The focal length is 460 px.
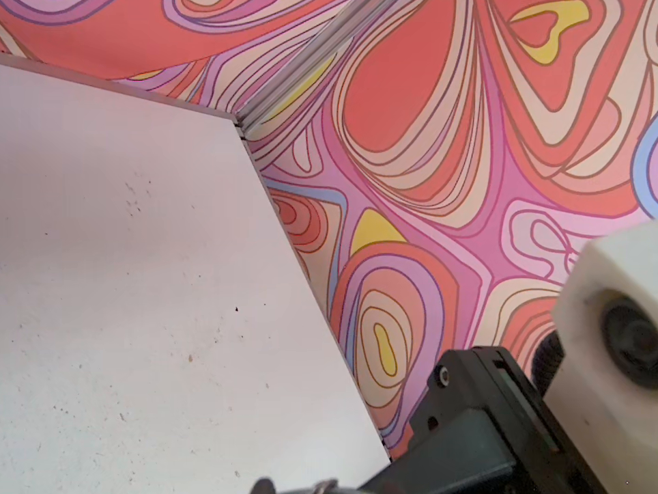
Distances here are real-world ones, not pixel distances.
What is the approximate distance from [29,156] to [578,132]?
729mm

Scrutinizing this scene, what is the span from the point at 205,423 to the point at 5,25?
1.649ft

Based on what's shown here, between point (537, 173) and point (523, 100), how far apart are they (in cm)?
10.9

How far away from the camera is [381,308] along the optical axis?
2.805 feet

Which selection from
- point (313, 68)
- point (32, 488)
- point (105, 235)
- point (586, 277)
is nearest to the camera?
point (586, 277)

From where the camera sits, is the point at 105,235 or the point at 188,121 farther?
the point at 188,121

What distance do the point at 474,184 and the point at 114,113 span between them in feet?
1.84

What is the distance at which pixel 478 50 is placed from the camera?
29.26 inches

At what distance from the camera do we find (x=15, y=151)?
50.2 centimetres

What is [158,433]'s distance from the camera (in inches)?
18.85

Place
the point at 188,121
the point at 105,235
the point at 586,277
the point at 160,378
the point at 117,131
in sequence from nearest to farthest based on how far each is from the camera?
the point at 586,277, the point at 160,378, the point at 105,235, the point at 117,131, the point at 188,121

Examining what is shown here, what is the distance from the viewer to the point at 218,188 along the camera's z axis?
0.76 metres

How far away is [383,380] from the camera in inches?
33.93

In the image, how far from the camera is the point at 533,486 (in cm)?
12.4

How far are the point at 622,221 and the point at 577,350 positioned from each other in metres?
0.67

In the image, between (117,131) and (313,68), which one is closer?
(117,131)

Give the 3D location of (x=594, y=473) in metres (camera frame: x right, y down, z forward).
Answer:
(0.078, 0.062, 0.134)

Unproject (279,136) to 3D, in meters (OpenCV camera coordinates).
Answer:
(-0.101, -0.212, 0.942)

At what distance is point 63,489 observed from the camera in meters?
0.39

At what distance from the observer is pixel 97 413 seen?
17.37 inches

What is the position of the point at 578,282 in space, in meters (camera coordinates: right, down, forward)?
(0.053, 0.007, 0.097)

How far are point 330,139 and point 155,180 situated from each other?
0.36 meters
